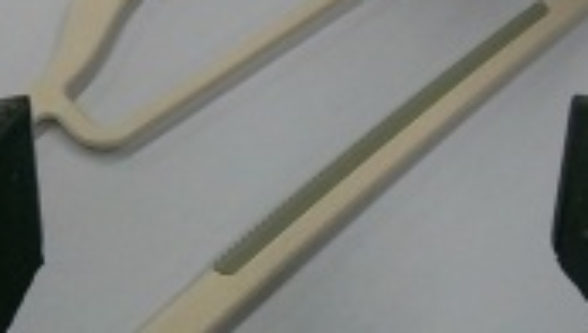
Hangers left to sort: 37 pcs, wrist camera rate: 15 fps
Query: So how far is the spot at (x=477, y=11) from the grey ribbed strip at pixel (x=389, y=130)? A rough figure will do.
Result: 7 cm
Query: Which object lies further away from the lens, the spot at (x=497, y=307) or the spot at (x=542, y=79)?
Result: the spot at (x=542, y=79)
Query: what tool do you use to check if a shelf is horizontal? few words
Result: A spirit level
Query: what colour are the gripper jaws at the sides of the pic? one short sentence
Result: The gripper jaws are black.
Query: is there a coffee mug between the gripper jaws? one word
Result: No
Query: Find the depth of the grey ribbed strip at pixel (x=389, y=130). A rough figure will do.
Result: 22 cm
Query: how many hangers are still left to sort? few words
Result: 37 pcs
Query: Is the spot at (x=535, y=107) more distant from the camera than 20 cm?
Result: yes
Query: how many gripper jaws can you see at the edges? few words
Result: Two jaws
